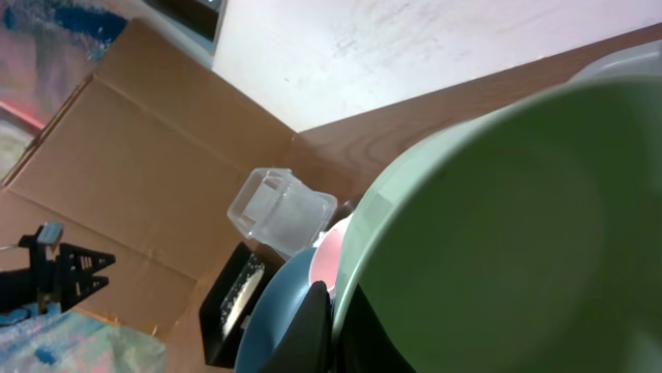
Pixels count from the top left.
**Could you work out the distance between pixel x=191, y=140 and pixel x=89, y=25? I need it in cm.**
It comes to 42.5 cm.

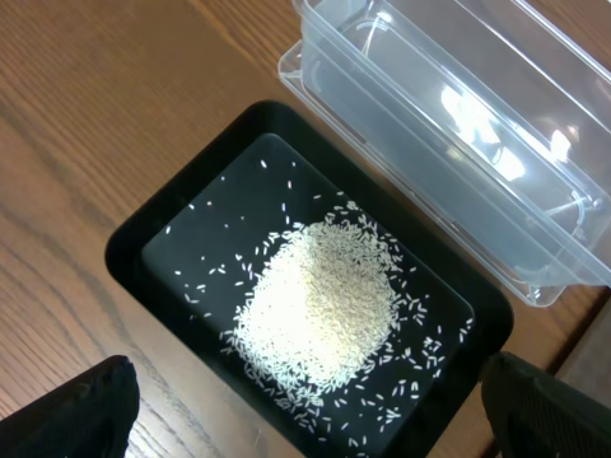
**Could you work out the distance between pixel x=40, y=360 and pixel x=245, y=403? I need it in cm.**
It comes to 15.6 cm.

